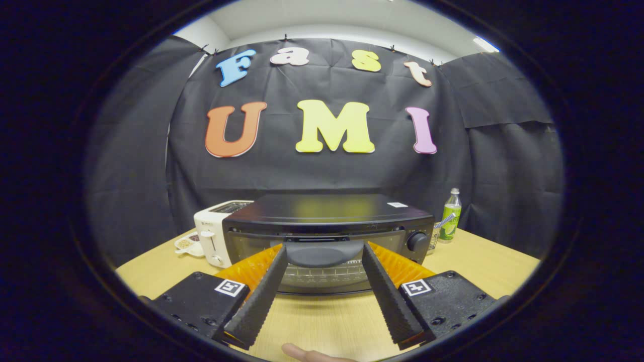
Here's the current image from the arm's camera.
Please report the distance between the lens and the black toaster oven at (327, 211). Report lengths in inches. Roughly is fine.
10

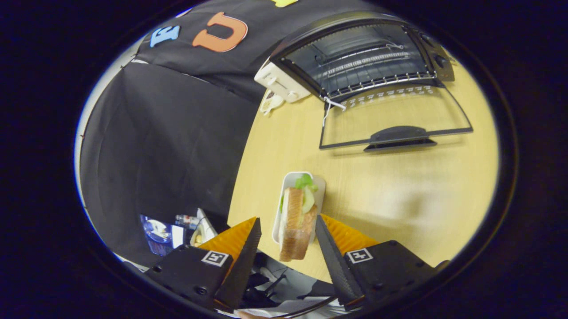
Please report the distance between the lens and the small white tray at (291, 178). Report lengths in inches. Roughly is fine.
10

